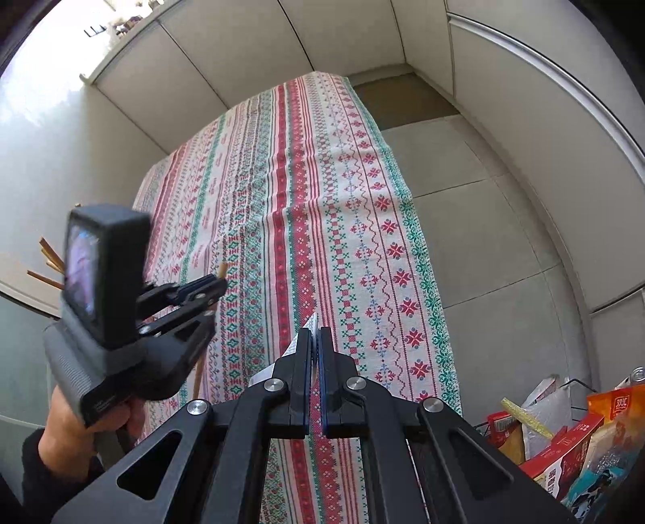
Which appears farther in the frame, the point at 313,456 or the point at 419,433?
the point at 313,456

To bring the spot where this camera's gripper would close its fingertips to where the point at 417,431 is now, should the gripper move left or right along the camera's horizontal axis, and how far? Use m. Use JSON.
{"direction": "right", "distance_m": 0.031}

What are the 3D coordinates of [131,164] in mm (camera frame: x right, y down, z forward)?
(-780, -458, 758)

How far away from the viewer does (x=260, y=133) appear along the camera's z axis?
0.41 metres

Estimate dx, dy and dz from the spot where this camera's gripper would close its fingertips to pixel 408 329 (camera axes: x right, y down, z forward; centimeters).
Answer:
(8.2, 1.5, 7.7)

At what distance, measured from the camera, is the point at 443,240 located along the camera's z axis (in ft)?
1.77

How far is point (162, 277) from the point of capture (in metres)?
0.35

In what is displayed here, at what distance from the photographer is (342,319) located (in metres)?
0.23

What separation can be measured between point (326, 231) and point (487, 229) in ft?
1.59

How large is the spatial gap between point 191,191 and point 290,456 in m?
0.46

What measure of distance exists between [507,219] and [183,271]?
2.379 ft

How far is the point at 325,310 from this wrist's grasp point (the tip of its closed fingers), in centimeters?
11.3

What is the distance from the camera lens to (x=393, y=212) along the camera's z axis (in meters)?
0.25

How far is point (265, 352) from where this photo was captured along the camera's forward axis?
249 millimetres

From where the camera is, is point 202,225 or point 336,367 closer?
point 336,367

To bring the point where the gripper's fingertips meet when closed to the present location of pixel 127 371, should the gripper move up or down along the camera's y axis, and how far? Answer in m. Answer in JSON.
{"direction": "down", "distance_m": 0.017}

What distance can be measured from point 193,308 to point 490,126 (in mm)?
786

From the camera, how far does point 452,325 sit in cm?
46.8

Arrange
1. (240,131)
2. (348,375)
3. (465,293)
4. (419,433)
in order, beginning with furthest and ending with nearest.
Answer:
(465,293) → (240,131) → (348,375) → (419,433)

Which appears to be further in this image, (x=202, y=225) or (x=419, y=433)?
(x=202, y=225)

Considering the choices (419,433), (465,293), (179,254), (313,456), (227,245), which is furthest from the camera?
(465,293)

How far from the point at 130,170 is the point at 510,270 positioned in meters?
1.34

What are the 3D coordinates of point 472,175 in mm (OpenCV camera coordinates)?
(447, -277, 563)

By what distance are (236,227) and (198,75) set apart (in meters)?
0.88

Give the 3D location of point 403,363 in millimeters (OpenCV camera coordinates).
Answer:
(78, 80, 198)

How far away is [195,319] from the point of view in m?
0.16

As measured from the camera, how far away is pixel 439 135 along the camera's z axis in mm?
644
